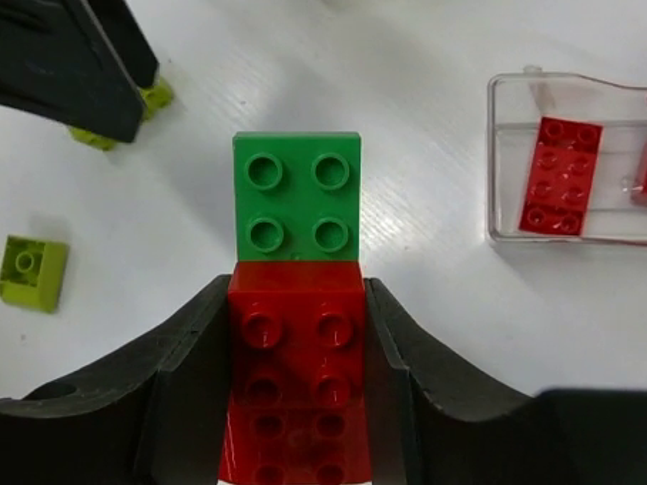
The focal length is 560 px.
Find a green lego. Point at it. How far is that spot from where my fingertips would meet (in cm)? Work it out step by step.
Where the fingertips would meet: pixel (298, 290), depth ≈ 14.9 cm
Green lego: pixel (297, 179), depth ≈ 13.9 cm
Forward = object depth - fingertip depth = 13.9 - 14.9 = -1.0 cm
Right of the fingertips ≈ 0.0 cm
Down from the fingertips ≈ -2.9 cm
Distance = sqrt(forward^2 + right^2 + down^2) = sqrt((-1.0)^2 + 0.0^2 + (-2.9)^2) = 3.1 cm
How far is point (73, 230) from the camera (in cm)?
37.7
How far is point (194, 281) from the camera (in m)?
0.35
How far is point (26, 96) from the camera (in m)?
0.15
